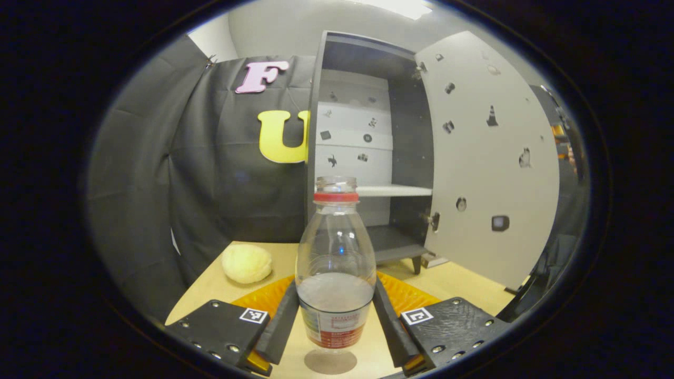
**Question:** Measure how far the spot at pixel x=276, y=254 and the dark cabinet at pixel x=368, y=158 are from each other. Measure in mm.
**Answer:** 647

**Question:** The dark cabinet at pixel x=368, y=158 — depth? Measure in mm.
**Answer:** 716

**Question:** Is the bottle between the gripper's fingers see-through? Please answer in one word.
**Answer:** Yes

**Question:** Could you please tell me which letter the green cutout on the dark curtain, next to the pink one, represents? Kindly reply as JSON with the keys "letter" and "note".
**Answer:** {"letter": "U", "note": "The cutout next to the pink one is yellow, not green."}

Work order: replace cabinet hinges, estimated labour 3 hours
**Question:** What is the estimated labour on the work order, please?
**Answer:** 3 hours

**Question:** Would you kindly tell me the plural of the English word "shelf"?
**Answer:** Shelves

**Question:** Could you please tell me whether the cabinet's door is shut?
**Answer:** No, it's open.

